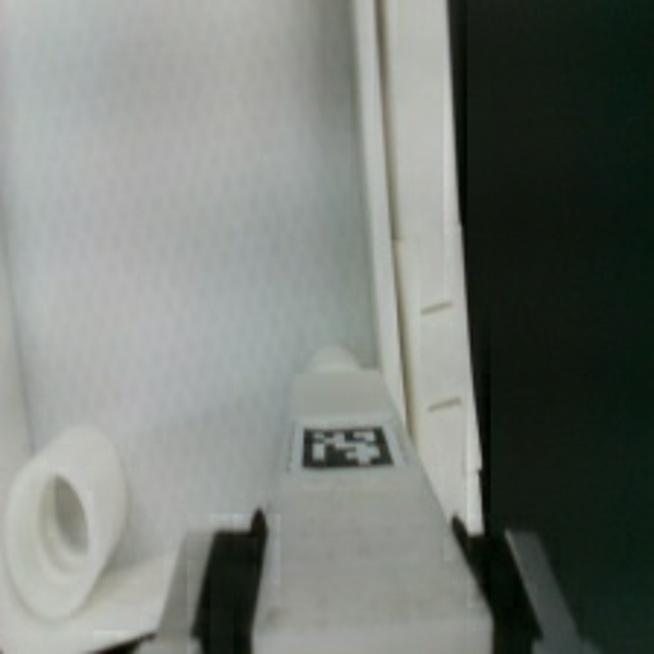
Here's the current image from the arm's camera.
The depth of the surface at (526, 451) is 19.4 centimeters.
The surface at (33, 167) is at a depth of 17.9 centimeters.
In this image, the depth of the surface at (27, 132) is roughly 17.8 centimeters.
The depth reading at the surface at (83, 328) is 18.3 centimeters.
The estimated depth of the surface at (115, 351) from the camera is 18.4 centimeters.
